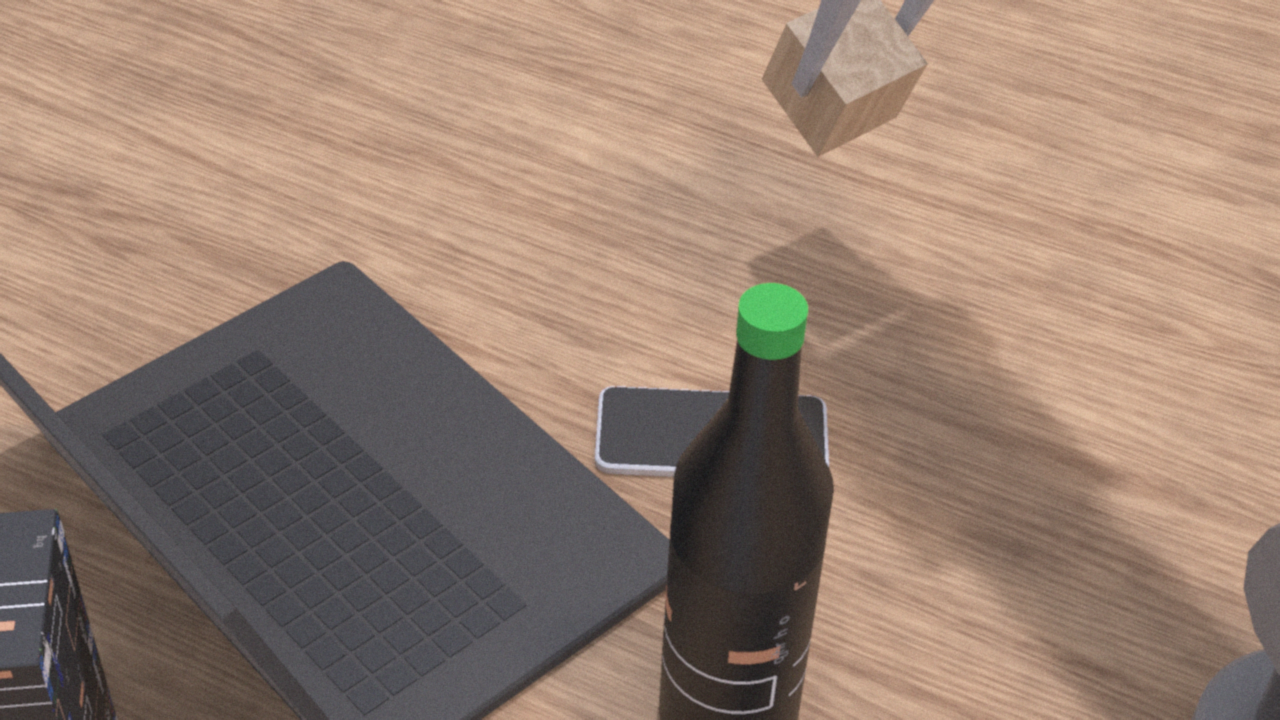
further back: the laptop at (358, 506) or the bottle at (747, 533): laptop
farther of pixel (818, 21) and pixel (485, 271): pixel (485, 271)
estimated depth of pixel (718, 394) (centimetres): 119
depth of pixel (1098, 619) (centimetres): 109
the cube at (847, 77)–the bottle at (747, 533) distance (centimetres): 36
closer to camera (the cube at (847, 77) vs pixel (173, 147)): cube at (847, 77)
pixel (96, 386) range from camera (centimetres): 119
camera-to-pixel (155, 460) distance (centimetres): 113
